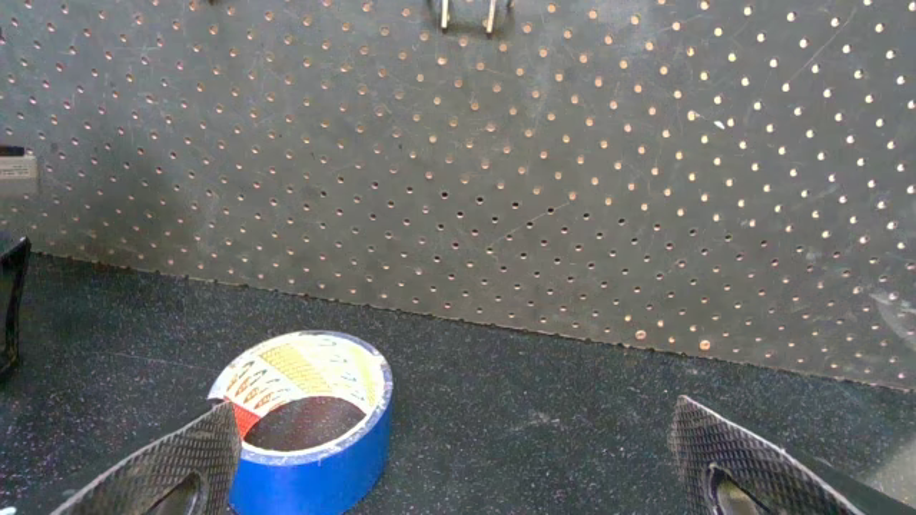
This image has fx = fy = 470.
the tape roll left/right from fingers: 9.4 centimetres left.
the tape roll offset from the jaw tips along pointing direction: 14.2 centimetres.
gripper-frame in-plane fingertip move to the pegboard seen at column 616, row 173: 10.5 centimetres right and 2.5 centimetres down.
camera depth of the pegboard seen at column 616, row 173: 32.0 centimetres.
